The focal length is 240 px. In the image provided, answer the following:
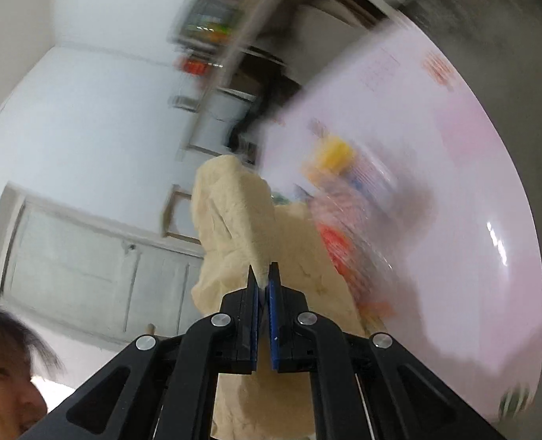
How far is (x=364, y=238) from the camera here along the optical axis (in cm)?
30.5

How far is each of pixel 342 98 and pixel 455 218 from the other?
1.113 ft

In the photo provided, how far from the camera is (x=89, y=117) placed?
142.2 cm

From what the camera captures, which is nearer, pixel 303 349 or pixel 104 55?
pixel 303 349

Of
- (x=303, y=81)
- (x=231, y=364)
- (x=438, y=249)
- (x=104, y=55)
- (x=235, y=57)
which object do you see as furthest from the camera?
(x=104, y=55)

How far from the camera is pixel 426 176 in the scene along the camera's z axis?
238 millimetres

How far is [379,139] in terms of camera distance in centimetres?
32.1

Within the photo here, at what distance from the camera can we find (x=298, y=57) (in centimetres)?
101.4

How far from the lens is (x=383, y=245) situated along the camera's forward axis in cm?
27.4

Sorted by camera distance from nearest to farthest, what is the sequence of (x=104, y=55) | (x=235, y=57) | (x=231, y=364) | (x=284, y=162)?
(x=231, y=364)
(x=284, y=162)
(x=235, y=57)
(x=104, y=55)

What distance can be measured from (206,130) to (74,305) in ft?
5.243

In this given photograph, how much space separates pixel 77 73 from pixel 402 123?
255.3 centimetres

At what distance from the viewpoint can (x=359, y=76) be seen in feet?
1.280

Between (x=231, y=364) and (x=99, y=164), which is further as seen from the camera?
(x=99, y=164)

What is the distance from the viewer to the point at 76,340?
114.3cm

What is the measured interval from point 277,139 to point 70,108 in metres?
1.919

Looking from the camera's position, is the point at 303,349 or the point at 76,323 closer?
the point at 303,349

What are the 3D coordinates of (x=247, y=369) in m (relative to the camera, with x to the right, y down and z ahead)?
(-0.007, 0.048, 0.068)

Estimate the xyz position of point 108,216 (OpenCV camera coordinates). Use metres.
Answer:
(-1.110, -0.015, 1.399)

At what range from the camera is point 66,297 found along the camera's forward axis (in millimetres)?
1213

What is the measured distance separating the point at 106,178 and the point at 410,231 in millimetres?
1807

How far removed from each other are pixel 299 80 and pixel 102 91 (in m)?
1.713

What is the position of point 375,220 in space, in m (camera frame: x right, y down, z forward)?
(0.137, 0.001, 0.297)
